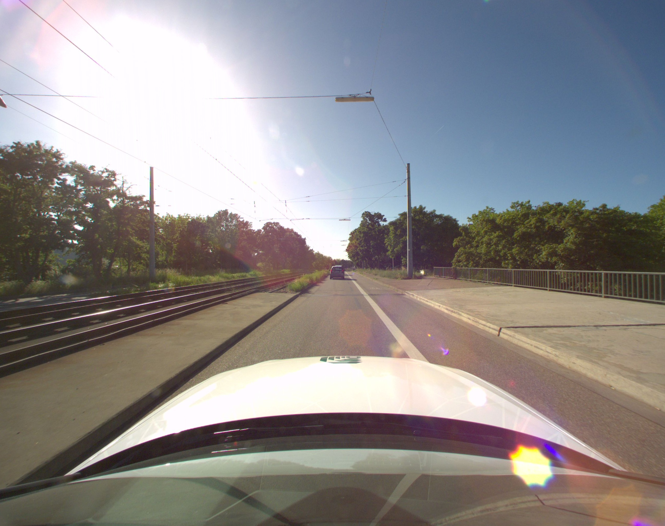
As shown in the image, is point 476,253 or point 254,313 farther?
point 476,253

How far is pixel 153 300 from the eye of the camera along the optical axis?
976 cm

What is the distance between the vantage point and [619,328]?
5012mm

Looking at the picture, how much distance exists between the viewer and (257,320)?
6442mm

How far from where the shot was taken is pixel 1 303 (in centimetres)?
1138

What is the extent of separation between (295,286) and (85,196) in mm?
16419

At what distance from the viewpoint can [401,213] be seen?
118 ft

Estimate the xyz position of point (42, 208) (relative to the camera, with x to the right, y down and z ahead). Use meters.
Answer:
(-18.02, -3.20, 15.23)

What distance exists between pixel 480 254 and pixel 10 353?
2337 centimetres

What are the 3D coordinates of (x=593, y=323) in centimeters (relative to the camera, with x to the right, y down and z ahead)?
(567, 134, 551)

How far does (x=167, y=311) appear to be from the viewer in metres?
7.55

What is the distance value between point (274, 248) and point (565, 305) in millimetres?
65688

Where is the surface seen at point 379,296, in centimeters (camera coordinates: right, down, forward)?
(204, 166, 1194)

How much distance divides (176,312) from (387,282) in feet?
51.3

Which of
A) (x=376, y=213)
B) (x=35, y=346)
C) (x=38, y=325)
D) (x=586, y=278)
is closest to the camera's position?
(x=35, y=346)

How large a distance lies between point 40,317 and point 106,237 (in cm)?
1681

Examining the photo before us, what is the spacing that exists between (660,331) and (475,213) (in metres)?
48.1

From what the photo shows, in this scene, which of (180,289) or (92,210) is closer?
(180,289)

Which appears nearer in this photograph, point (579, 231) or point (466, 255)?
point (579, 231)

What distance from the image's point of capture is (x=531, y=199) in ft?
110

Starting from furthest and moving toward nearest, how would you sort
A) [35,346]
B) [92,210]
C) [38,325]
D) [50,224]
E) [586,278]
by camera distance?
1. [92,210]
2. [50,224]
3. [586,278]
4. [38,325]
5. [35,346]

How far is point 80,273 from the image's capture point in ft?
77.2

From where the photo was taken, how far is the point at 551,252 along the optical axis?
1368cm
